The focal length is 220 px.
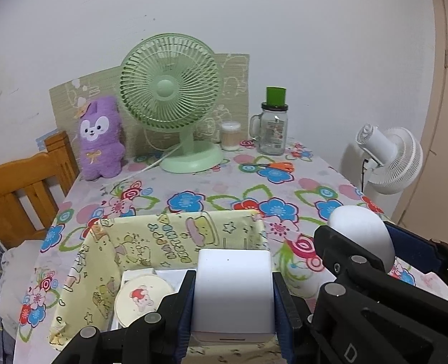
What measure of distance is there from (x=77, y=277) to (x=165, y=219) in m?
0.115

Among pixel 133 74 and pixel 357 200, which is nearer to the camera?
pixel 133 74

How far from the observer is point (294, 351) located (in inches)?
2.03

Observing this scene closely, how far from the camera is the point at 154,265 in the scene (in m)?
0.258

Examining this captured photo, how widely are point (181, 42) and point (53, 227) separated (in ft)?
1.492

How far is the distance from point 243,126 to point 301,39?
0.364 m

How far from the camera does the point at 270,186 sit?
458 mm

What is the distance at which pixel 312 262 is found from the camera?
11.10 inches

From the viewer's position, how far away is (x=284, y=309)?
0.234 feet

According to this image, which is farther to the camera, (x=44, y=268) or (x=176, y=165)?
(x=176, y=165)

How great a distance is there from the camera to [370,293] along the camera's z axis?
0.056 metres

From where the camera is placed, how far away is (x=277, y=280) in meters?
0.097

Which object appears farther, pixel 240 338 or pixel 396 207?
pixel 396 207

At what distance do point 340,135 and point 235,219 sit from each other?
2.481 feet

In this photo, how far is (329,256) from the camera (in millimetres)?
91

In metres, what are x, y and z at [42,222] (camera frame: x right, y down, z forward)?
(-0.674, 0.112, 0.597)

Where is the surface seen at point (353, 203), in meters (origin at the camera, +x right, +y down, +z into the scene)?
(0.270, 0.037, 0.401)
